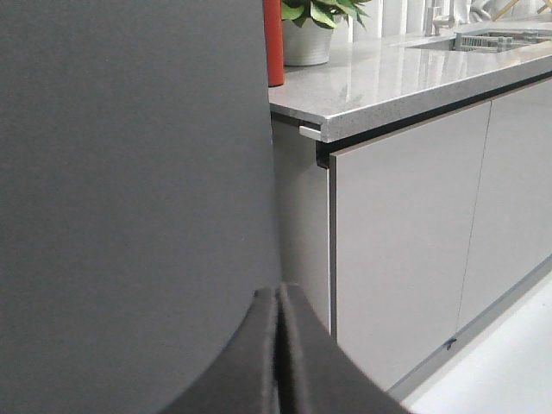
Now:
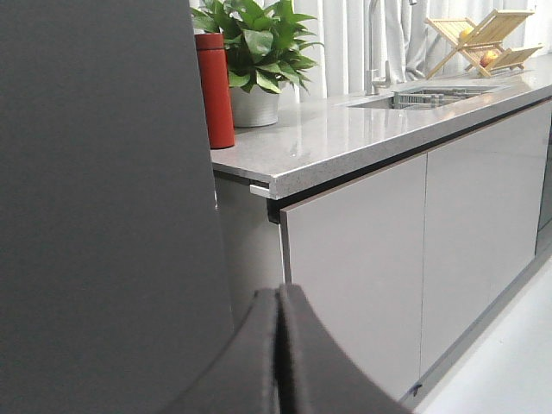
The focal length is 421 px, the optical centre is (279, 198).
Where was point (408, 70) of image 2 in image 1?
[473, 10]
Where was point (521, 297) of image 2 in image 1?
out of view
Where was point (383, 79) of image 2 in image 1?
[446, 18]
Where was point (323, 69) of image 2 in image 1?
[379, 4]
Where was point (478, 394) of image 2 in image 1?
[515, 353]
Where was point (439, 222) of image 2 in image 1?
[495, 177]
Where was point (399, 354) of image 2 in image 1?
[438, 308]
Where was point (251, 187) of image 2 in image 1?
[300, 128]
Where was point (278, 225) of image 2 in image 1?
[326, 170]
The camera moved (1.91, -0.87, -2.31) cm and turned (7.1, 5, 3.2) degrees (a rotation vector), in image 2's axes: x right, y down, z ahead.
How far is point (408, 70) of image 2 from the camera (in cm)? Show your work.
Same point in image 1: (473, 10)
Lens distortion: small
Without the rotation = (473, 10) rotated by (-7.1, -5, -3.2) degrees = (414, 66)
Disparity in x = 414 - 408 = 6 px, too small to triangulate
Depth ≈ 216.2 cm
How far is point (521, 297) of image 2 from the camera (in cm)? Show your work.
Same point in image 1: out of view, so can't triangulate
Depth ≈ 166.3 cm
